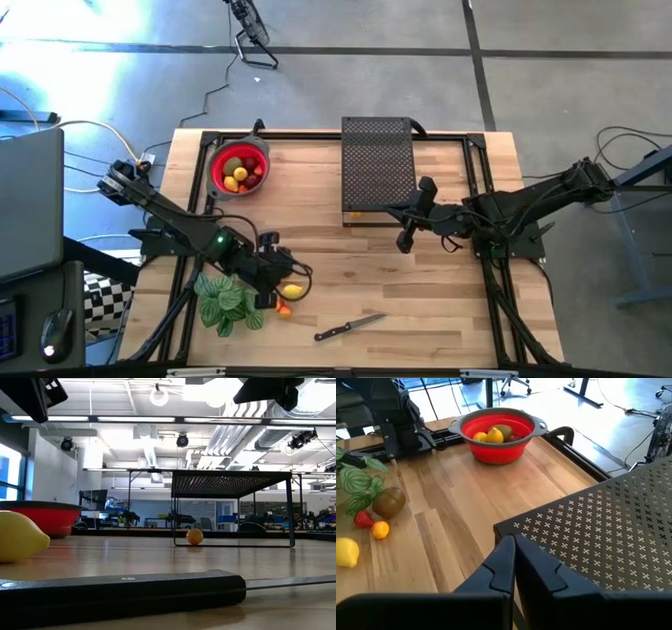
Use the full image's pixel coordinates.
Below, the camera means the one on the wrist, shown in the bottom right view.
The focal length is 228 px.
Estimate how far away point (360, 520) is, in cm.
43.2
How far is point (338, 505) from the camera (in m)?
0.495
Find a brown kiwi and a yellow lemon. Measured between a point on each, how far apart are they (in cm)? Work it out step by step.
Brown kiwi: at (389, 502), depth ≈ 44.9 cm
Yellow lemon: at (344, 552), depth ≈ 36.7 cm
Gap in the image plane ≈ 9.0 cm
Depth gap = 44.9 − 36.7 = 8.2 cm
Straight-line distance = √(gap in the image plane² + depth gap²) = √(9.0² + 8.2²) = 12.2 cm
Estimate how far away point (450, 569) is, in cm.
37.8
